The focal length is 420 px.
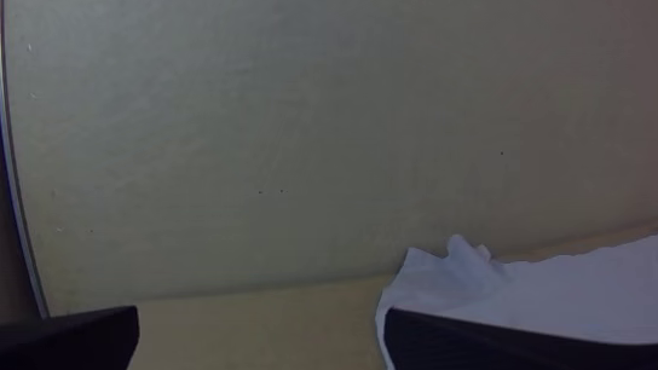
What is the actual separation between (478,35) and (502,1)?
0.079 meters

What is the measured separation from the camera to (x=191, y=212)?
1.827 feet

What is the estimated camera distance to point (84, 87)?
513 millimetres

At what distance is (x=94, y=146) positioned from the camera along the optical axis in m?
0.527

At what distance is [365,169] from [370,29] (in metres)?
0.195

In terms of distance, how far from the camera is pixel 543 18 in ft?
1.878

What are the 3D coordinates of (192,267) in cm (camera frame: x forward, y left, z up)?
(56.8, 19.3, -11.8)

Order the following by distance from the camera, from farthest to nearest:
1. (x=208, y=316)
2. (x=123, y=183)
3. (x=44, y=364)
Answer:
1. (x=123, y=183)
2. (x=208, y=316)
3. (x=44, y=364)

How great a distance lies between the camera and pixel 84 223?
540 mm

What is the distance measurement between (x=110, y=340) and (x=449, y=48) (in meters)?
0.583

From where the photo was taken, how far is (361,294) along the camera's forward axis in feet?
1.645

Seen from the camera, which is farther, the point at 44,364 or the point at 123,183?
the point at 123,183

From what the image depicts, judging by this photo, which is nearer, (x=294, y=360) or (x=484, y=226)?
(x=294, y=360)

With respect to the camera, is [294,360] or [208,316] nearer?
[294,360]

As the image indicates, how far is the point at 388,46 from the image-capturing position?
1.823ft

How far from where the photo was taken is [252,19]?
53.1cm

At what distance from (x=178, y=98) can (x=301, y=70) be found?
0.171 metres

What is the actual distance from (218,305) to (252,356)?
14.4 centimetres

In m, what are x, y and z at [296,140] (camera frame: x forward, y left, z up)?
(0.560, 0.042, 0.059)

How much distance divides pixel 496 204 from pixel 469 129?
4.73 inches

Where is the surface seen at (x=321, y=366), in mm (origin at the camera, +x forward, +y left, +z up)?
(349, 3, -162)

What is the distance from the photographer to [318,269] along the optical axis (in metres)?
0.588

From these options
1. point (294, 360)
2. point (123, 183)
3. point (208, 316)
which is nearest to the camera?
point (294, 360)
